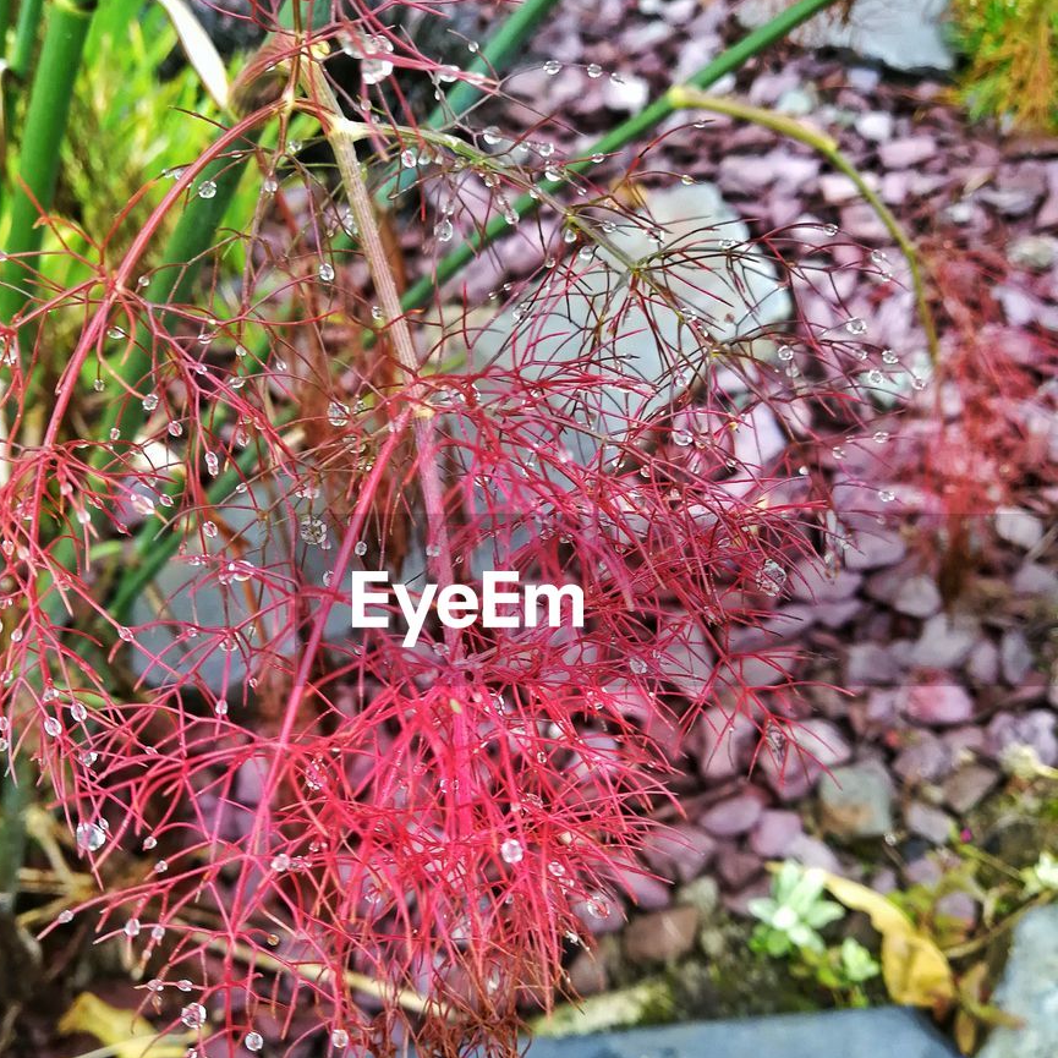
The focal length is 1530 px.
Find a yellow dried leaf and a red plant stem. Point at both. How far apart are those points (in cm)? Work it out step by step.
Yellow dried leaf: pixel (175, 16), depth ≈ 34.5 cm
Red plant stem: pixel (394, 327), depth ≈ 28.7 cm
Offset in the image plane ≈ 9.6 cm
Depth offset = 34.5 - 28.7 = 5.8 cm
Straight-line distance = √(offset in the image plane² + depth offset²) = √(9.6² + 5.8²) = 11.2 cm
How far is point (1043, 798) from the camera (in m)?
0.586
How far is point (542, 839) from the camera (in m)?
0.296
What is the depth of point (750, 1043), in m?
0.517
